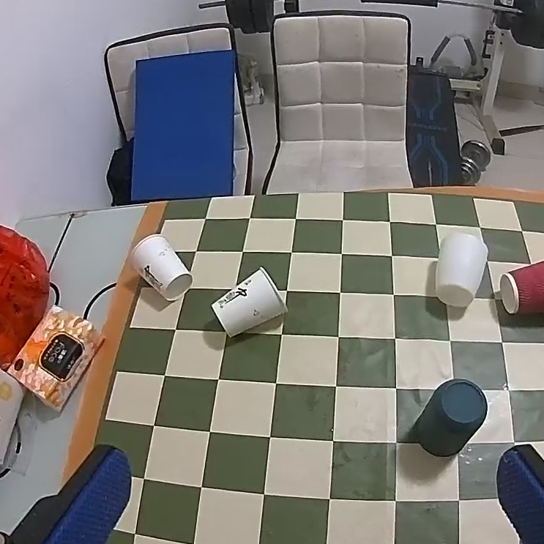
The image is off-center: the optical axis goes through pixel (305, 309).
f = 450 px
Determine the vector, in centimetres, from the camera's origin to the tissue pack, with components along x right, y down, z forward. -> (-36.3, 6.0, 56.5)
